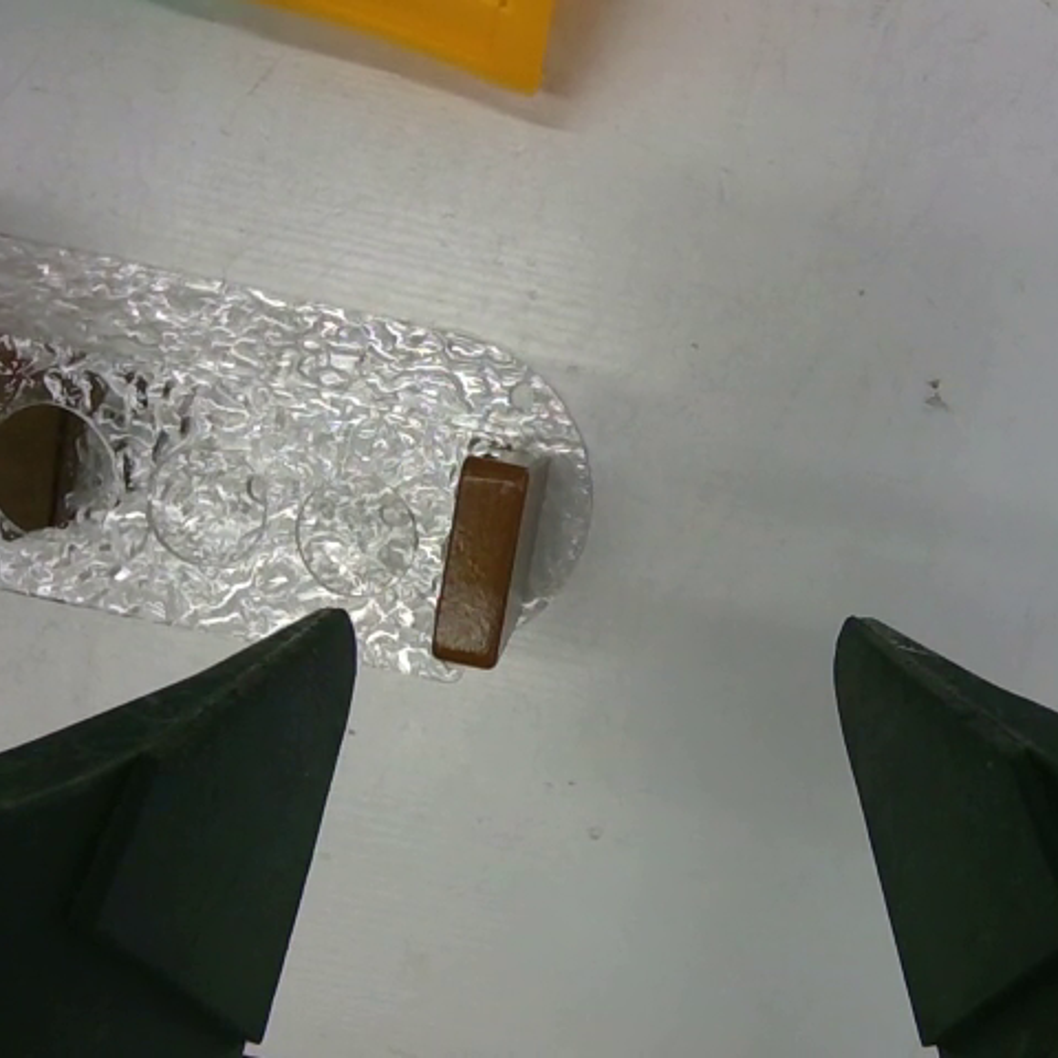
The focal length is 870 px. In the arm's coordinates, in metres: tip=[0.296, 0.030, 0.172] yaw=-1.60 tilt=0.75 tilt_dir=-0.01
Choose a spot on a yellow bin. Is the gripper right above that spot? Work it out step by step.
Yellow bin: at (492, 38)
Spot straight below the gripper: (604, 523)
Error right in the image ≈ -0.033 m
Error up in the image ≈ 0.152 m
Image right, in the arm's axes = (cos(yaw), sin(yaw)) = (cos(-1.60), sin(-1.60)) = (-0.029, -1.000)
Image up, in the arm's axes = (-sin(yaw), cos(yaw)) = (1.000, -0.029)
Move = error right × image right + error up × image up = -0.033 × (-0.029, -1.000) + 0.152 × (1.000, -0.029) = (0.153, 0.029) m
Target = tip + move = (0.296, 0.030) + (0.153, 0.029) = (0.449, 0.059) m
Length of the move = √(0.153² + 0.029²) = 0.156 m
Lined up (within 0.02 m)? 0.156 ≥ 0.02, so no
